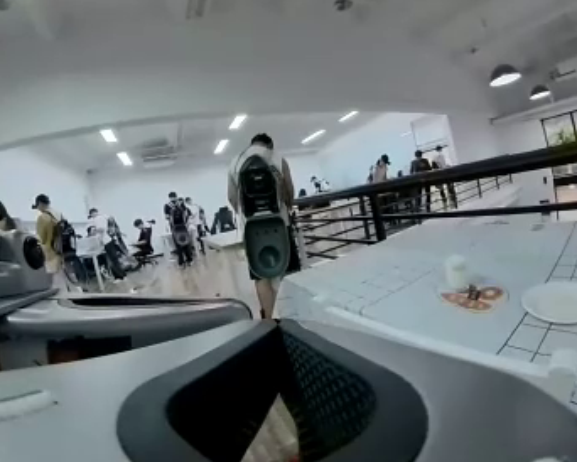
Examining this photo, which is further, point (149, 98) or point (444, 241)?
point (149, 98)

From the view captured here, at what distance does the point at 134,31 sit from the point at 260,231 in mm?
2545

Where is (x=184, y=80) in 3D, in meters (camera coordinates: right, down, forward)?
(-1.083, -1.539, 2.225)

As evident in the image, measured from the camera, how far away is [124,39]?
191.4cm

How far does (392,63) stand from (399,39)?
0.49 meters

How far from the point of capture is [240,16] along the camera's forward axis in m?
2.28

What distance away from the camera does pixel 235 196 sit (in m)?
1.90

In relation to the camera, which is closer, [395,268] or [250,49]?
[395,268]

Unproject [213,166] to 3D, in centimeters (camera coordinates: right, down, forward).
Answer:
(-141.7, -119.9, 455.6)

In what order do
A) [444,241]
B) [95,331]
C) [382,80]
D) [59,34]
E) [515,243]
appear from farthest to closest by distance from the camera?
[382,80] → [59,34] → [444,241] → [515,243] → [95,331]

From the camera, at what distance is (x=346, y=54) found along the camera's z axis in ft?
9.19

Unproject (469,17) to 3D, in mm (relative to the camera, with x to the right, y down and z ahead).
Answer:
(2679, -2925, 2433)

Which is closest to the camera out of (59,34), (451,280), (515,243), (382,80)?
(451,280)

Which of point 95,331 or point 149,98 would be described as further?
point 149,98

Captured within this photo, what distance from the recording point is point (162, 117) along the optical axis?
2.23 metres

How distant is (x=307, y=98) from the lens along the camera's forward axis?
2.76 metres

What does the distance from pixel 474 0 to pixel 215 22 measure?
342.4 centimetres

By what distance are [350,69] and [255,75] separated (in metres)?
1.31

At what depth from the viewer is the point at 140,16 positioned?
6.136 ft

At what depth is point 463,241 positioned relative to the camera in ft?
2.63

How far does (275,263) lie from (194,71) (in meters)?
2.13

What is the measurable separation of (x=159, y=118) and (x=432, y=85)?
4082 millimetres

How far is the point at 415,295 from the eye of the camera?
0.55 metres
